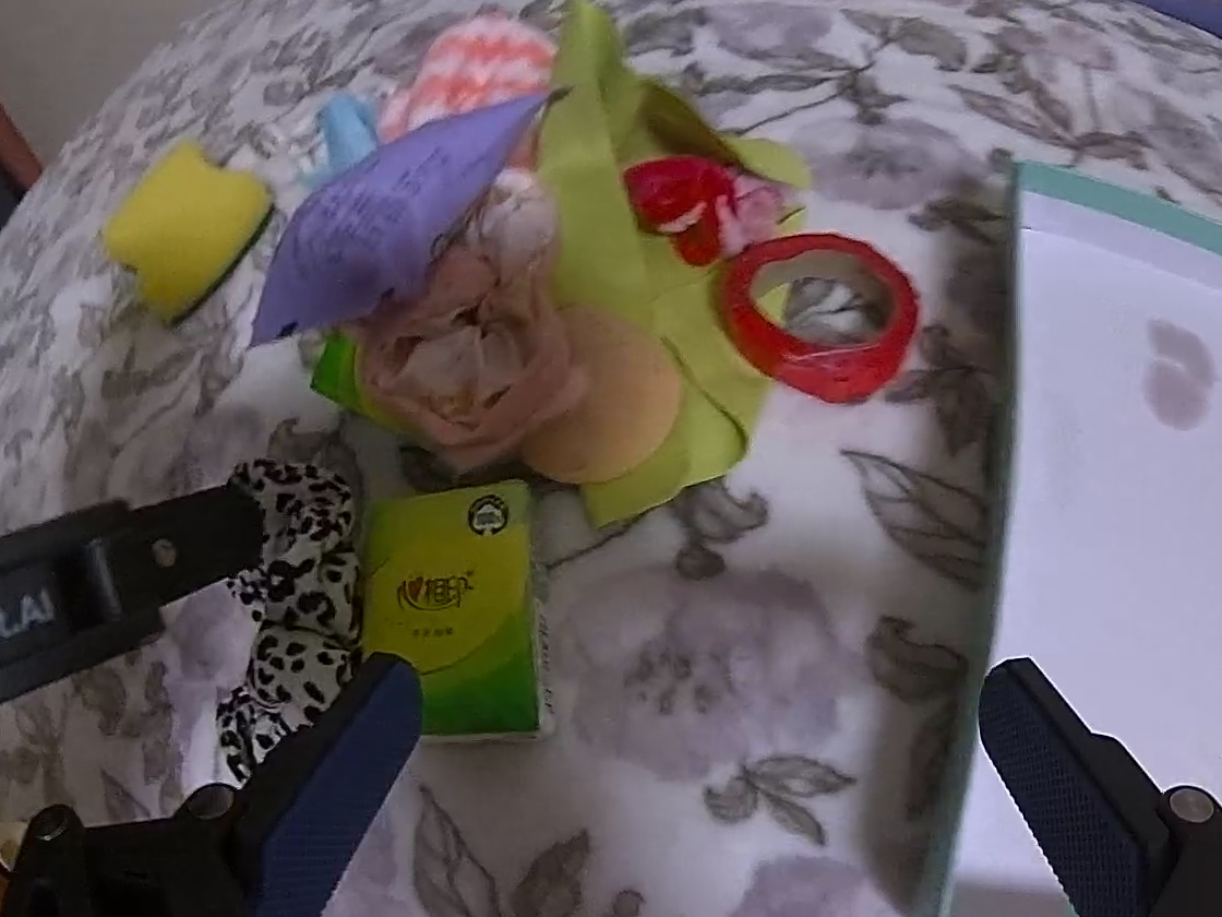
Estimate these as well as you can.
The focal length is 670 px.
Q1. A curtain drawn sideways across the camera's view hides the red tape roll sooner than the purple packet @ x=369, y=237. Was it drawn from the left or right?
A1. right

Q2. If the red tape roll should be pushed away from the purple packet @ x=369, y=237, do the fingers go on its left or right side in the camera image?
A2. left

